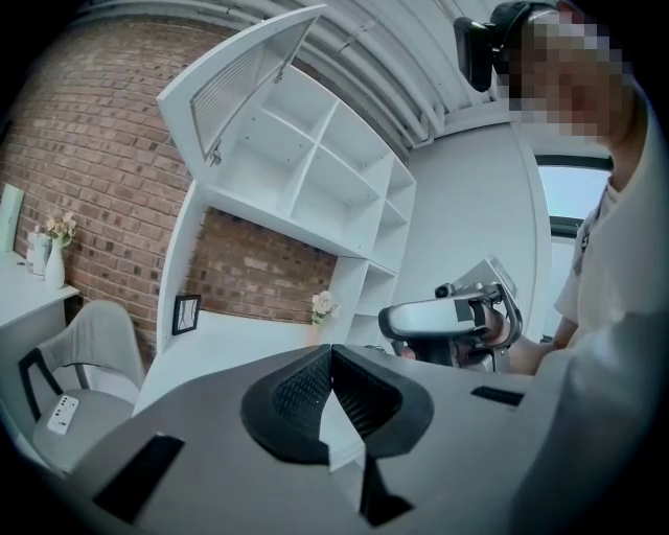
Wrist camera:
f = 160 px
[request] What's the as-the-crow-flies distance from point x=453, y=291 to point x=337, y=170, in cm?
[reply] It's about 65.4cm.
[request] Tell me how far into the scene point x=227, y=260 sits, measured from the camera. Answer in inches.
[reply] I'd say 25.0in.
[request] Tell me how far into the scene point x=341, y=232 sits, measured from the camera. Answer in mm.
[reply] Depth: 888mm.
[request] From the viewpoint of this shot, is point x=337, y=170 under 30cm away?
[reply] No.
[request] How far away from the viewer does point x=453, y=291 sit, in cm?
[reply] 15.1cm from the camera.
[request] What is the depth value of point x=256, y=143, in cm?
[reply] 52.3cm, roughly.
